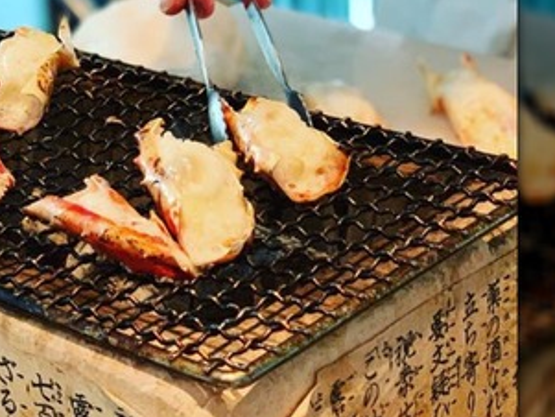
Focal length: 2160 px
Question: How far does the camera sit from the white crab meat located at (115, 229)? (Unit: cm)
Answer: 83.6 centimeters

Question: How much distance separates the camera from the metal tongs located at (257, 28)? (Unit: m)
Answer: 0.871 meters

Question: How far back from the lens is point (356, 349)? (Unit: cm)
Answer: 83.3 centimeters

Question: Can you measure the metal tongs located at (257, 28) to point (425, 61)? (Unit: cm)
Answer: 7.5 centimeters

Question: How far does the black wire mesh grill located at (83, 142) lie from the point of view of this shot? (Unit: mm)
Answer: 921 millimeters

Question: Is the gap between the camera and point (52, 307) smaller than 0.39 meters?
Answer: no

